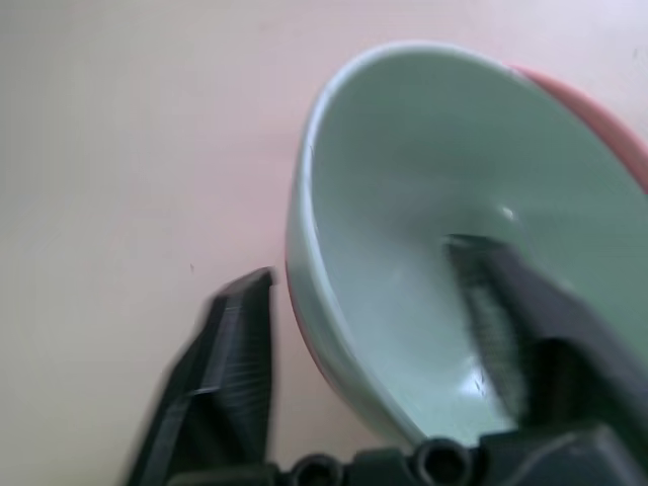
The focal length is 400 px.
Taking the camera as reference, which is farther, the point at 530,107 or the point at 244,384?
the point at 530,107

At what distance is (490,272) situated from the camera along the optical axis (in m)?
0.077

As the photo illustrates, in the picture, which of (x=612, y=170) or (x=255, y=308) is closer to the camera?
(x=255, y=308)

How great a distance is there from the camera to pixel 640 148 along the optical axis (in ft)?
0.507

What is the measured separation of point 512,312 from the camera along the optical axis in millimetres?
70

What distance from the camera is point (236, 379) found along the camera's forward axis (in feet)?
0.228

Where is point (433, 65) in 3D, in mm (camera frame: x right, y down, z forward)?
(31, -49, 109)

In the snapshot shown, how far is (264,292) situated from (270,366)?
1.5 centimetres

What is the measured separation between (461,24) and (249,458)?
0.680 feet

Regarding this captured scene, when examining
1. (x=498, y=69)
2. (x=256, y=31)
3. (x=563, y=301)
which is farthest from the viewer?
(x=256, y=31)

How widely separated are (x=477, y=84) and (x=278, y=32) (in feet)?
0.297

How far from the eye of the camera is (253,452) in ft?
0.229

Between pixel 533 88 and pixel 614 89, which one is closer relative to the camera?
pixel 533 88

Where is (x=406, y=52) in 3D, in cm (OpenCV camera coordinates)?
(2.3, -4.9, 10.3)

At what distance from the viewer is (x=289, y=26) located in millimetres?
169

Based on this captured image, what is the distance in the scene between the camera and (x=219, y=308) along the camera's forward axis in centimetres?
7.9

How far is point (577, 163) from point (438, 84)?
58mm

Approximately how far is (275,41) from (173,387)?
5.78 inches

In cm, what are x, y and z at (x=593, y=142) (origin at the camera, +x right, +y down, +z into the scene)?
(9.0, -3.3, 13.0)

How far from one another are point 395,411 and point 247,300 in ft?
0.117

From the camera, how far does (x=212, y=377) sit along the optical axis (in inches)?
2.61

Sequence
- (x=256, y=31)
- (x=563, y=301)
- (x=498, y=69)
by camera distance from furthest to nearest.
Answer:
1. (x=256, y=31)
2. (x=498, y=69)
3. (x=563, y=301)

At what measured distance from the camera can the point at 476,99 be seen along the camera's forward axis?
121 millimetres
